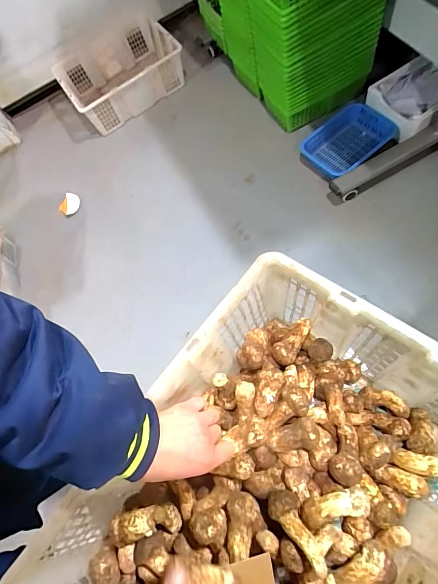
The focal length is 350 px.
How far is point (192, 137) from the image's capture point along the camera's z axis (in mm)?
1410

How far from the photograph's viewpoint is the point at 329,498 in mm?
407

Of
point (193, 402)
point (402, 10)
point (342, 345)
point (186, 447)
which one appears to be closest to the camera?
point (186, 447)

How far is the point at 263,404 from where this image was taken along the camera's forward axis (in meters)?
0.444

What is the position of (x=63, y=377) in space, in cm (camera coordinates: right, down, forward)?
(-12.9, 7.1, 28.9)

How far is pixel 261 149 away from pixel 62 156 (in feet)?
2.827

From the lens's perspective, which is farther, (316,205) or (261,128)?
(261,128)

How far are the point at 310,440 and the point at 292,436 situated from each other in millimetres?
22

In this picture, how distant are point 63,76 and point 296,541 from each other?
71.39 inches

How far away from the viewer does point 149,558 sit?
0.420 meters

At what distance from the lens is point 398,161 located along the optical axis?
1.061 metres

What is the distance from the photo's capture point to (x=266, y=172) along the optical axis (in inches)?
49.43

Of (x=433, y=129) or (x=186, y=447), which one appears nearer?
(x=186, y=447)

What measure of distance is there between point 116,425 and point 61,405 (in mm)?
48

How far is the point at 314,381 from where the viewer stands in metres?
0.480

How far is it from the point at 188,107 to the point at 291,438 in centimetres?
148.5

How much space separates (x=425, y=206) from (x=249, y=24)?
781mm

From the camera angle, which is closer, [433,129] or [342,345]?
[342,345]

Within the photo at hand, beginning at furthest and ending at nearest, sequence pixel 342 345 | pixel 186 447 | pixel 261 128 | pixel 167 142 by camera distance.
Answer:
pixel 167 142 > pixel 261 128 > pixel 342 345 > pixel 186 447

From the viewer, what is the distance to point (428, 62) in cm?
108.2

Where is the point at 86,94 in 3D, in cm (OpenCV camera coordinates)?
(-63.1, -94.1, 166.2)

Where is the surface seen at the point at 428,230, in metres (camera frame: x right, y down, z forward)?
(0.601, -0.178, 1.004)

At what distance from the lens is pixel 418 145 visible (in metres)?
1.048
